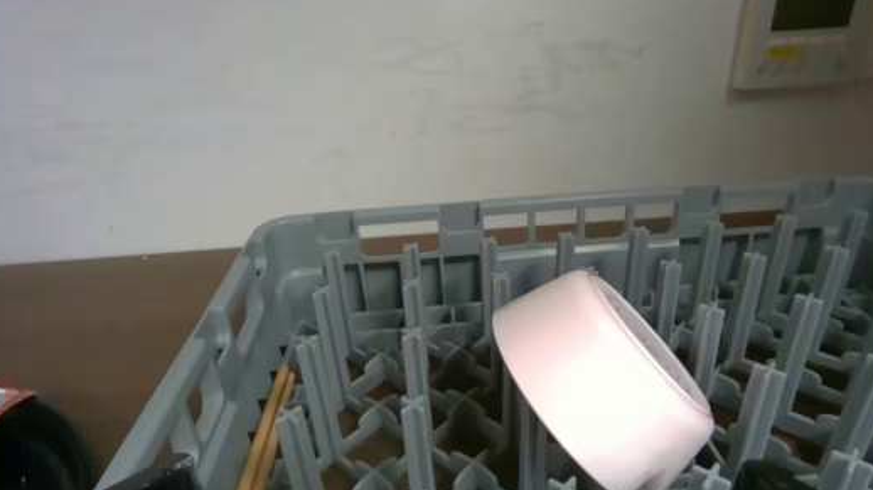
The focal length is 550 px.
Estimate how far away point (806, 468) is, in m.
0.29
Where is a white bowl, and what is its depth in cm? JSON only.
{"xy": [615, 396], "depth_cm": 22.0}
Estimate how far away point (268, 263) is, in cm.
39.0
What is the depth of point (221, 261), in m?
0.59
